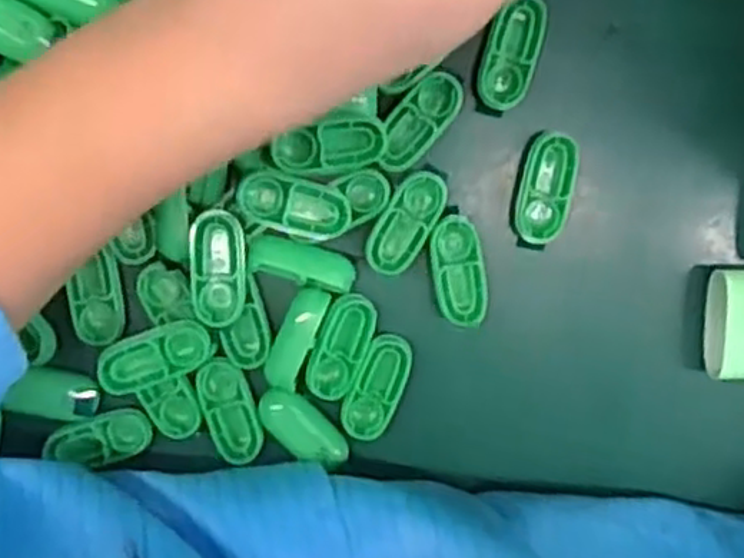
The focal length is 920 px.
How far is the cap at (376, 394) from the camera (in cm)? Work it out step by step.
Edges: (403, 337), (353, 439)
Actual size ≈ 3.6 cm
Apparent size = sqrt((403 - 353)^2 + (439 - 337)^2) = 114 px
Distance from the camera = focal length * actual size / apparent size = 920 * 3.6 / 114 = 29.1 cm
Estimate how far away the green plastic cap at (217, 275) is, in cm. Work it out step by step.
Edges: (216, 208), (219, 328)
Actual size ≈ 3.6 cm
Apparent size = sqrt((219 - 216)^2 + (328 - 208)^2) = 120 px
Distance from the camera = focal length * actual size / apparent size = 920 * 3.6 / 120 = 27.6 cm
